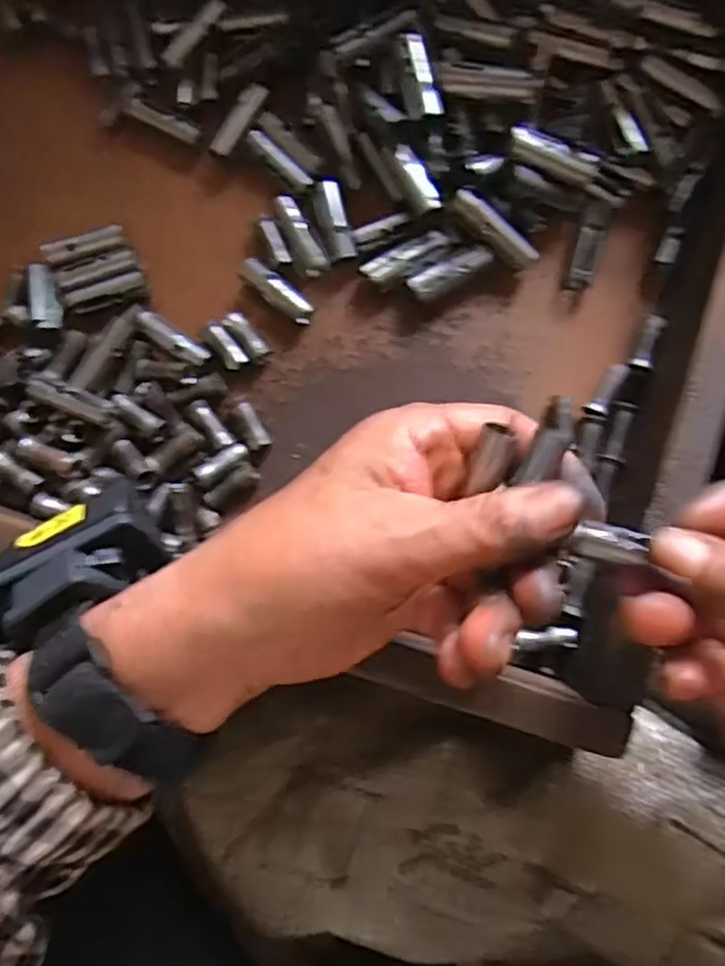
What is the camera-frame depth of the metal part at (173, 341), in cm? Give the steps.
Opposite edges: (135, 314), (204, 363)
Real size across the view ≈ 3.8 cm
Apparent size = √((204 − 135)² + (363 − 314)²) = 85 px
Focal length ≈ 720 px
Depth = focal length × real size ÷ apparent size = 720 × 3.8 ÷ 85 = 32.2 cm
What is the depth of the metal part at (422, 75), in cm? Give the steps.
Opposite edges: (406, 32), (427, 117)
Real size across the view ≈ 3.7 cm
Apparent size = √((427 − 406)² + (117 − 32)²) = 88 px
Depth = focal length × real size ÷ apparent size = 720 × 3.7 ÷ 88 = 30.3 cm
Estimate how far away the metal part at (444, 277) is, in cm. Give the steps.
Opposite edges: (413, 295), (492, 252)
Real size across the view ≈ 4.0 cm
Apparent size = √((492 − 413)² + (295 − 252)²) = 90 px
Depth = focal length × real size ÷ apparent size = 720 × 4.0 ÷ 90 = 32.0 cm
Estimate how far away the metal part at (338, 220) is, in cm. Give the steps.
Opposite edges: (321, 180), (344, 260)
Real size across the view ≈ 3.8 cm
Apparent size = √((344 − 321)² + (260 − 180)²) = 83 px
Depth = focal length × real size ÷ apparent size = 720 × 3.8 ÷ 83 = 33.0 cm
